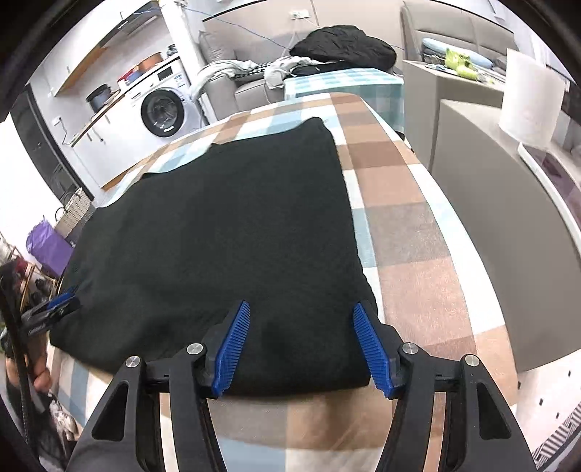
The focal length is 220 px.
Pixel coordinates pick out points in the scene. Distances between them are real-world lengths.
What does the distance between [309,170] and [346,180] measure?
1.79 inches

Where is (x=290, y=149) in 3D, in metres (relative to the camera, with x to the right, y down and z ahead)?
(-0.011, -0.140, 0.284)

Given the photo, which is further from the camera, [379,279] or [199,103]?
[199,103]

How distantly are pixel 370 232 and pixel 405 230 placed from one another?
0.111ft

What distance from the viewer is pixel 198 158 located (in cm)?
35.1

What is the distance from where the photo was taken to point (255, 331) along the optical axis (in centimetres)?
14.9

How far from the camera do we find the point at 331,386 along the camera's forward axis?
0.396ft

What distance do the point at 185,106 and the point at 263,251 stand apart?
2.283m

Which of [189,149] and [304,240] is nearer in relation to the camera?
[304,240]

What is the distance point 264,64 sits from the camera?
1.475m

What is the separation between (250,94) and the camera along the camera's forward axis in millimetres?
1470

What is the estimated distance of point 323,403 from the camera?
0.397 ft

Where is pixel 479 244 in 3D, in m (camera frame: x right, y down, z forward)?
(0.261, -0.009, 0.241)

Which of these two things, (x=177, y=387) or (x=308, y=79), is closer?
(x=177, y=387)

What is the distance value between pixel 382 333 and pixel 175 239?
24.2 cm

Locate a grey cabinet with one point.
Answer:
[508,203]

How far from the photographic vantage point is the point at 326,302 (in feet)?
0.490

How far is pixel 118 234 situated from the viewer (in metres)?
0.288
